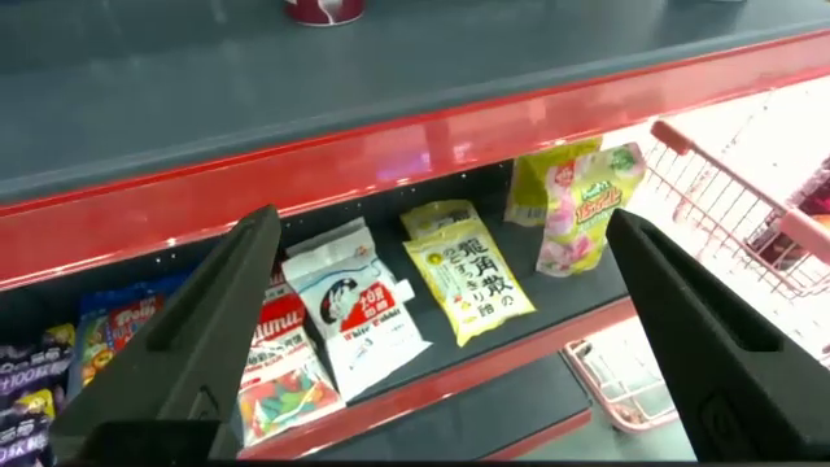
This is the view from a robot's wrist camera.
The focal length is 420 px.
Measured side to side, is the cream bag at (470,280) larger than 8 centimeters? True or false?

true

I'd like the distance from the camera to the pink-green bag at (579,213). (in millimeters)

roughly 599 millimeters

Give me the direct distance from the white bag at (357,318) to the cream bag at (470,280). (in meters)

roughly 0.18 meters

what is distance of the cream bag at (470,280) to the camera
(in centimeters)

roughly 64 centimeters

